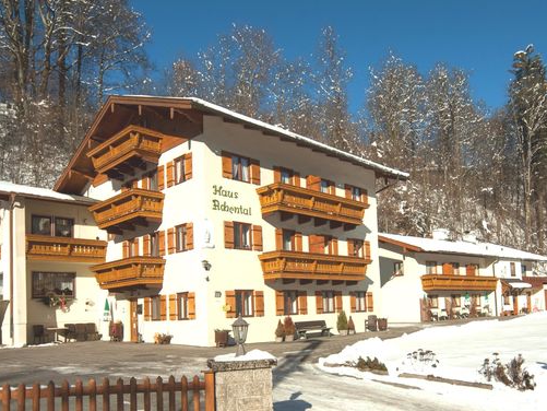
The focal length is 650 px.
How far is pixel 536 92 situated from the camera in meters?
60.4

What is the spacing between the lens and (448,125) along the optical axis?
61.7m

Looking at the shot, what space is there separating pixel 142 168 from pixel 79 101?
26284mm

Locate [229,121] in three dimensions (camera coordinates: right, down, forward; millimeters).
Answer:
(-1912, -3650, 28446)

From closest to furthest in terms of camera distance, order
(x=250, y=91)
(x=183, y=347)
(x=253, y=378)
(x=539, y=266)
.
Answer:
(x=253, y=378)
(x=183, y=347)
(x=250, y=91)
(x=539, y=266)

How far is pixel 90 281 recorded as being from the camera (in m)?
33.0

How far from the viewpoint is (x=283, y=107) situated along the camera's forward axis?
169 ft

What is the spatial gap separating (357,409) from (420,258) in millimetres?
32675

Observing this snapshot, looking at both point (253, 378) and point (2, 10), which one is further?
point (2, 10)

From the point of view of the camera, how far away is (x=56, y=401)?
39.5 ft

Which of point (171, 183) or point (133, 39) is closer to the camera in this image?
point (171, 183)

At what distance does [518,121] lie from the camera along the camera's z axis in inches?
2500

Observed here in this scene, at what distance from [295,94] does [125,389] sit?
45.0m

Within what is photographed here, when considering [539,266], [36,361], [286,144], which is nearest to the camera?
[36,361]

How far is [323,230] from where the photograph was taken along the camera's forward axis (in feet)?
111

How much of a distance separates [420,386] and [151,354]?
11129 mm

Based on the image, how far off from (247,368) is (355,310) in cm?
2681

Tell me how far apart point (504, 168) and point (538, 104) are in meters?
10.9

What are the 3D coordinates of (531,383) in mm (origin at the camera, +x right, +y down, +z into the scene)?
(5117, 3526, 13082)

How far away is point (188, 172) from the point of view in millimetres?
27857

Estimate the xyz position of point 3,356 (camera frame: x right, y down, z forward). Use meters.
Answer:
(-9.39, 5.27, 22.48)

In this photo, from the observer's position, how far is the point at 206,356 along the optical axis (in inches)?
846

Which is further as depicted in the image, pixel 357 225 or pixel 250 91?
pixel 250 91
